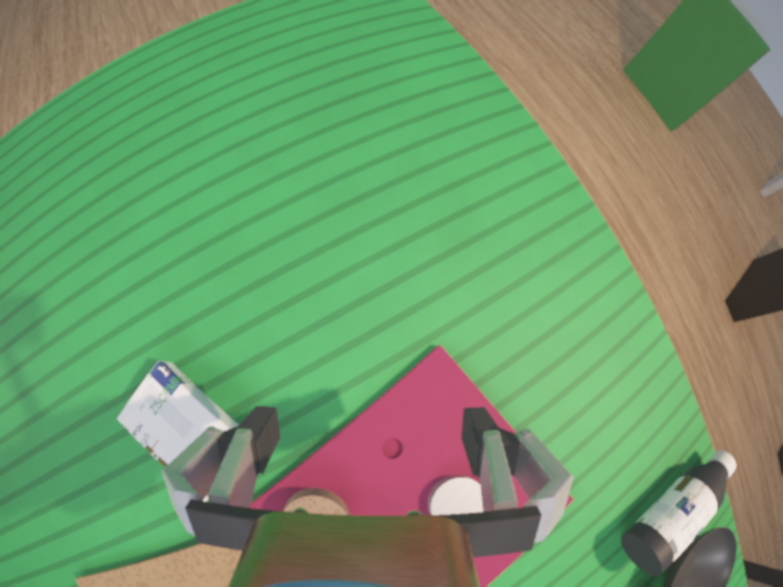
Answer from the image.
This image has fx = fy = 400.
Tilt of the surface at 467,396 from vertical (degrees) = 90 degrees
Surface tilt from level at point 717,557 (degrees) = 47 degrees
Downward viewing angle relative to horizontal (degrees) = 75 degrees
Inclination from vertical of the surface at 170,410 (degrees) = 90 degrees
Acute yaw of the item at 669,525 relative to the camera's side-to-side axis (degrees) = 28 degrees
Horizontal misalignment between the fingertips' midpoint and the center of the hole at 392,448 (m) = 0.033 meters
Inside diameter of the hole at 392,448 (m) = 0.015 meters
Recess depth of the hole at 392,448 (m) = 0.004 meters
